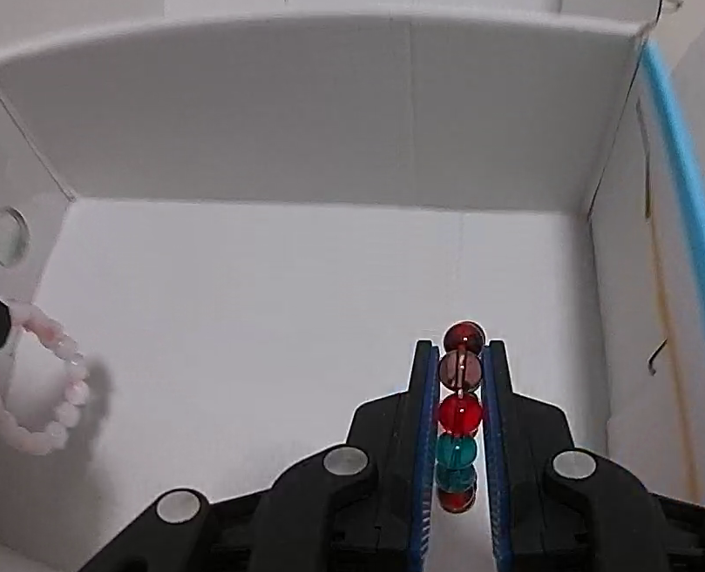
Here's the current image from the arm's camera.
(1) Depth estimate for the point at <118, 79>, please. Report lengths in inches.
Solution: That's 9.0in.
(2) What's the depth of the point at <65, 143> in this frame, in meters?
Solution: Depth: 0.274m.
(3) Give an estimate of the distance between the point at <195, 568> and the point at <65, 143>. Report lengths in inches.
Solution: I get 11.1in.
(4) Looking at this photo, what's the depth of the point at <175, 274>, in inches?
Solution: Its depth is about 11.1in.
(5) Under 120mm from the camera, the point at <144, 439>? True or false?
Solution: false
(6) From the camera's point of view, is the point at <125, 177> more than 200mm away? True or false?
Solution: true
